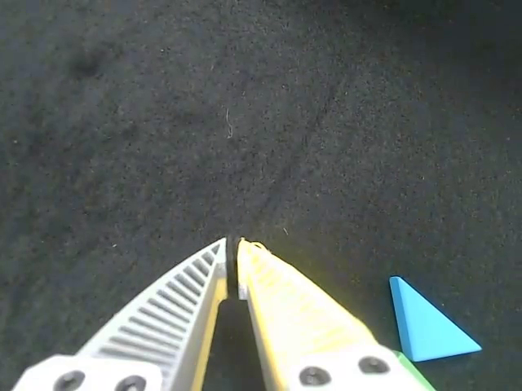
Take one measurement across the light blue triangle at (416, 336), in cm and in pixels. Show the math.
Real size ≈ 2.3 cm
Endpoints: (403, 352), (439, 310)
Apparent size = √((439 − 403)² + (352 − 310)²) = 55 px
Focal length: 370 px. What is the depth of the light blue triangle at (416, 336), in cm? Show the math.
Distance = focal length × real size / apparent size = 370 × 2.3 / 55 = 15.5 cm
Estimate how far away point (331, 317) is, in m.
0.09
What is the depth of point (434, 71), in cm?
19.8
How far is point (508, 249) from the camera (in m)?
0.18
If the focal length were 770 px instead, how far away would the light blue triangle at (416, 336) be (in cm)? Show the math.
Distance = focal length × real size / apparent size = 770 × 2.3 / 55 = 32.2 cm
